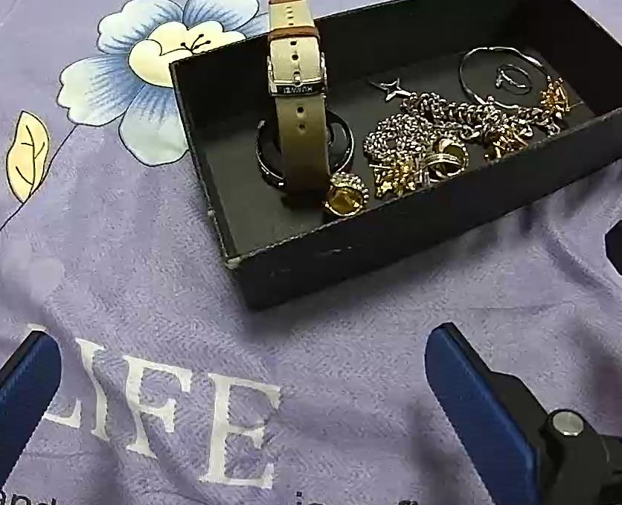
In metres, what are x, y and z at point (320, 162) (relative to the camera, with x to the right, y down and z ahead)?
(0.004, -0.032, 0.160)

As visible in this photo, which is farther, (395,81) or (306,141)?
(395,81)

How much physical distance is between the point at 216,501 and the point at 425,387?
78 millimetres

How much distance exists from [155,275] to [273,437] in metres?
0.072

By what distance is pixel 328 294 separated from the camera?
0.531 feet

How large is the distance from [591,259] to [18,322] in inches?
8.91

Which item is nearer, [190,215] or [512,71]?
[190,215]

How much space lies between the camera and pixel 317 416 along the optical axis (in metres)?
0.143

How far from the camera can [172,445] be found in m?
0.130

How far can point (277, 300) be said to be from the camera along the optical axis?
156 mm

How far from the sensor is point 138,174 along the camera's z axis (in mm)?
185

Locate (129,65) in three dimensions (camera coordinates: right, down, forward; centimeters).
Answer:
(-9.6, -10.0, 21.6)

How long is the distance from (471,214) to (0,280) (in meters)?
0.184

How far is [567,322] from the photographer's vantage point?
0.152 m

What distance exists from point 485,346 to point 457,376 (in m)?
0.059

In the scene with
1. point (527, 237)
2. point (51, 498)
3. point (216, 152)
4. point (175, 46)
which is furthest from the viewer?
point (175, 46)

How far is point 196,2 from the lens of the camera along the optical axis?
0.795 feet

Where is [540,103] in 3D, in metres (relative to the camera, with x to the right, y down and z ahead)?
(0.111, -0.066, 0.189)

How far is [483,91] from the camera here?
20.1 cm

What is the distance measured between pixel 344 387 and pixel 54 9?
29.6 cm

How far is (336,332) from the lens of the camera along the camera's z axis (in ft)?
0.515

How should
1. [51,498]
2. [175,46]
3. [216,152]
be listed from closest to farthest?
[51,498] < [216,152] < [175,46]

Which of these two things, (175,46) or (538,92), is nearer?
(538,92)
